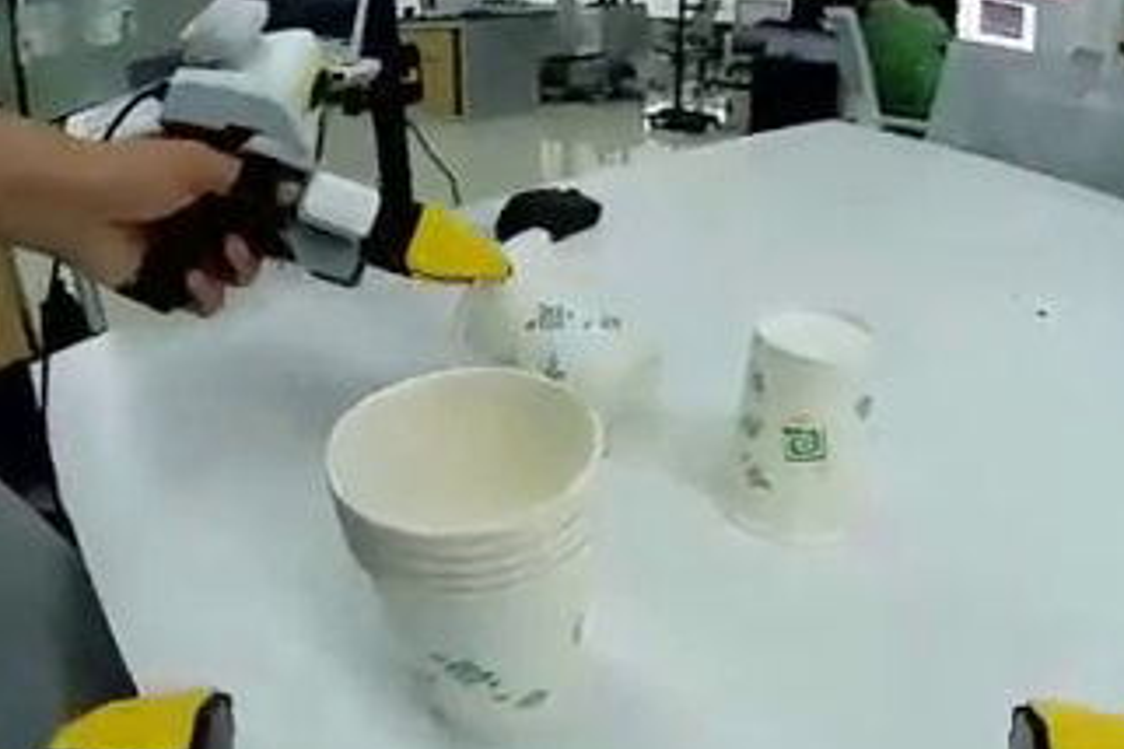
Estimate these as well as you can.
### At what distance from the camera does the black mouse located at <554, 204> appear?
637 millimetres

### Please report the distance between the lens and the cup located at <460, 470>.
211 millimetres

### How much is the width of the cup located at <460, 470>?
59 millimetres

